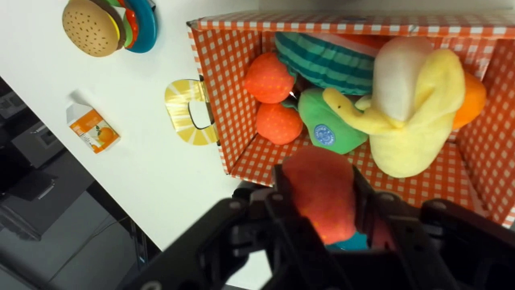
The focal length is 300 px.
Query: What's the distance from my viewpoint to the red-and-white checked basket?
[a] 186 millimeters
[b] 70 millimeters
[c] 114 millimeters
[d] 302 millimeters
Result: d
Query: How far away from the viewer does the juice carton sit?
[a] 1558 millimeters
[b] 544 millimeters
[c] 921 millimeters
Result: b
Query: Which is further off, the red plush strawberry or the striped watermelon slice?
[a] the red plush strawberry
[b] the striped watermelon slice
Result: b
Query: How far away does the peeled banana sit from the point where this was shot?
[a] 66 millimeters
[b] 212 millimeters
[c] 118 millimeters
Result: b
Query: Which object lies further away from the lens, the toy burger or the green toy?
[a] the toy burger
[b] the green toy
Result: a
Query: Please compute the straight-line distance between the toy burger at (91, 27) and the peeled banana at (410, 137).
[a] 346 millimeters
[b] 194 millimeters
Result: a
